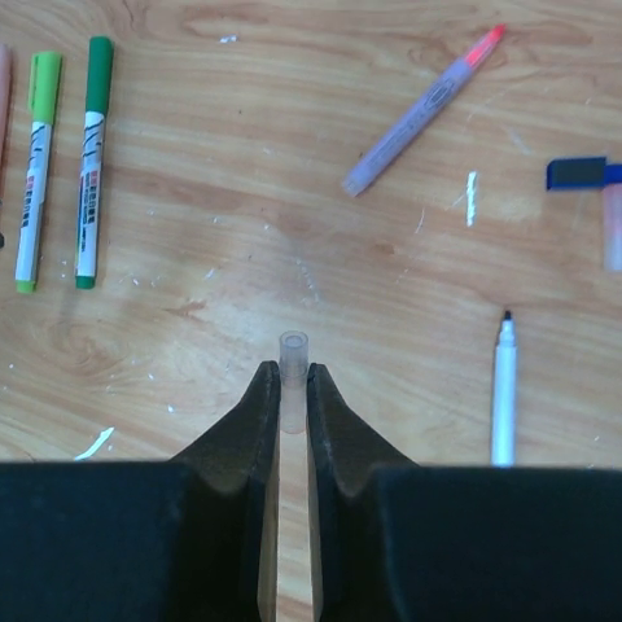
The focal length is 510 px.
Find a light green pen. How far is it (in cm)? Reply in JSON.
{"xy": [46, 71], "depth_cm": 28.8}
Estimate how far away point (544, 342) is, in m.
0.24
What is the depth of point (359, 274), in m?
0.26
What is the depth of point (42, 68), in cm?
28.8
